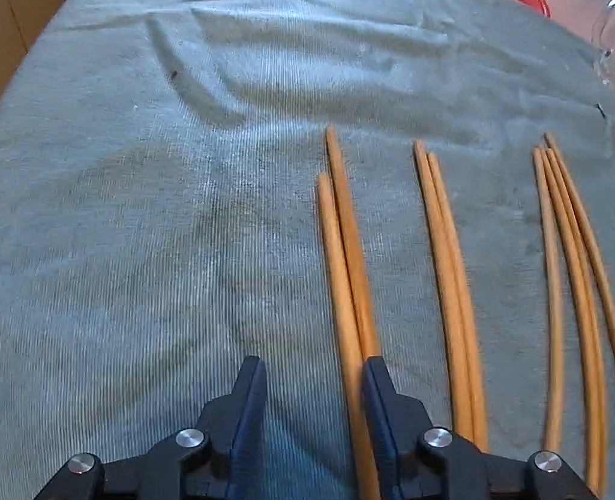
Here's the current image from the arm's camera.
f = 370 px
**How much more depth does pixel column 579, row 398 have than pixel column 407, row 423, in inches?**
2.5 in

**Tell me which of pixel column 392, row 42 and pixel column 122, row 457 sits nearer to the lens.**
pixel column 122, row 457

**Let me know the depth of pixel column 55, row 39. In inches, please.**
6.8 in

